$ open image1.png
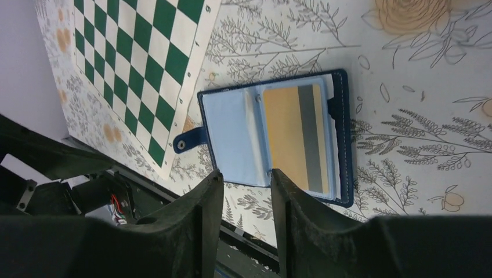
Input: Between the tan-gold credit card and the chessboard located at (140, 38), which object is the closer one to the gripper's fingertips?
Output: tan-gold credit card
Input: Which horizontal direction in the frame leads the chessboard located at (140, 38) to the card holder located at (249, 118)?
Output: right
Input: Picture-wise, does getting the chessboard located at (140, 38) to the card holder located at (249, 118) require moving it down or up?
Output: down
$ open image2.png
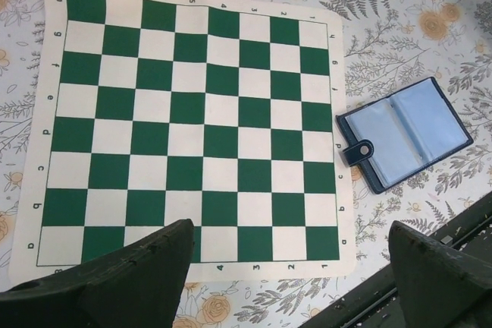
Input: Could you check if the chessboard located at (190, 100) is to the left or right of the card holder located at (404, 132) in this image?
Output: left
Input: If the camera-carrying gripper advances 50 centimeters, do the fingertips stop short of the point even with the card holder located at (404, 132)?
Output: No
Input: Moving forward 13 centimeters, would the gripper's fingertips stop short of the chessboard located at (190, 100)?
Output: Yes
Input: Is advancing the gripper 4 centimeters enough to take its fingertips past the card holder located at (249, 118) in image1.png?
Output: No
